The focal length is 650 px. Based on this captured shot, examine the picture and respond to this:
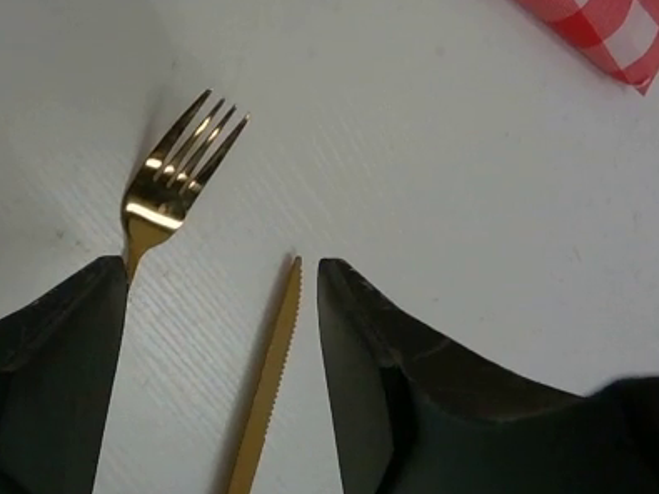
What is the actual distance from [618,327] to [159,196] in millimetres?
302

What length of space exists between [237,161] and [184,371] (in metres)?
0.079

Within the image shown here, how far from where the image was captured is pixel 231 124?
0.238m

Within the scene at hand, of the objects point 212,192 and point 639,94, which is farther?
point 639,94

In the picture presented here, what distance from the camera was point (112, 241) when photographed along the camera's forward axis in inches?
8.39

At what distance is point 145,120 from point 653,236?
1.116ft

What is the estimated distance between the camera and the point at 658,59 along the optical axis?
37.3cm

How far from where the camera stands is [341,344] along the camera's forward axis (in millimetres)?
128

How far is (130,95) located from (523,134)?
21.1 cm

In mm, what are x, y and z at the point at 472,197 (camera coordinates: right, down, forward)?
(68, -24, 323)

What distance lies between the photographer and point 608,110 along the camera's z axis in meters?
0.392

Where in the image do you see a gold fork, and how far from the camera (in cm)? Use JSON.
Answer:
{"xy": [172, 179], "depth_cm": 22.2}

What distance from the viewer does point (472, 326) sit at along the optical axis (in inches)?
12.90

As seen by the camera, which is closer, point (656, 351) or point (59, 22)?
point (59, 22)

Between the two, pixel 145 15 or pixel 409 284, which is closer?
pixel 145 15

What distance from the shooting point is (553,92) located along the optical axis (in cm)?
35.8

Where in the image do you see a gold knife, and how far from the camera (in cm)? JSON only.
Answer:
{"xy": [261, 409], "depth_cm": 25.3}

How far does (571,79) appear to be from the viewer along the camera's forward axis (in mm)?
368

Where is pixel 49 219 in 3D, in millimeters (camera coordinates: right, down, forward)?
(-89, -9, 199)
